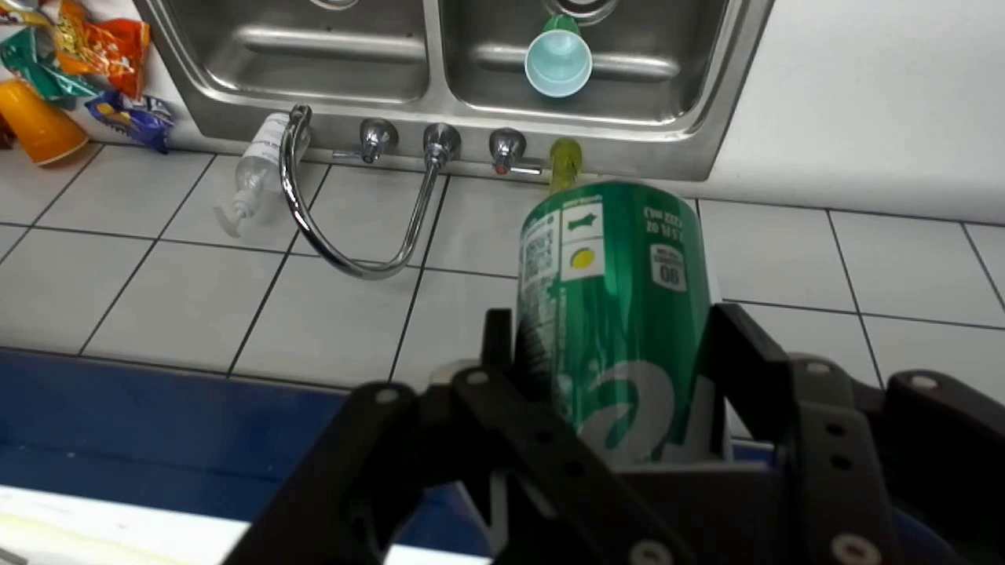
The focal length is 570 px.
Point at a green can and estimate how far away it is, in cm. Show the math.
Location: (621, 314)
Edge pixels: (517, 332), (708, 317)
Span in the image = √((708 - 517)² + (332 - 317)²) = 192 px
Physical span ≈ 5.0 cm
Distance = focal length × physical span / span in the image = 570 × 5.0 / 192 = 14.8 cm
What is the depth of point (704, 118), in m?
0.814
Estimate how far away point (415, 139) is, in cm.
90.6
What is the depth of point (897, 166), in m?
0.838
